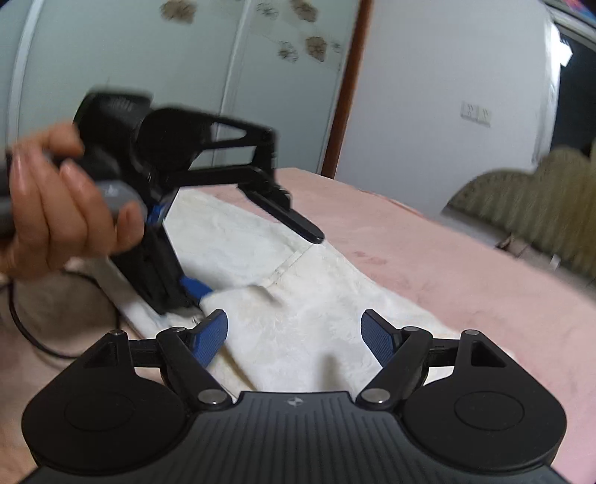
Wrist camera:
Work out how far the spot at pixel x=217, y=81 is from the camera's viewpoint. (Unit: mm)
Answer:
868 mm.
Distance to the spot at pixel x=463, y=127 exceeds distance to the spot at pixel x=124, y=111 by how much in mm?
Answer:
985 mm.
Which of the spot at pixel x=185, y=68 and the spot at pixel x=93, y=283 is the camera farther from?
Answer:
The spot at pixel x=185, y=68.
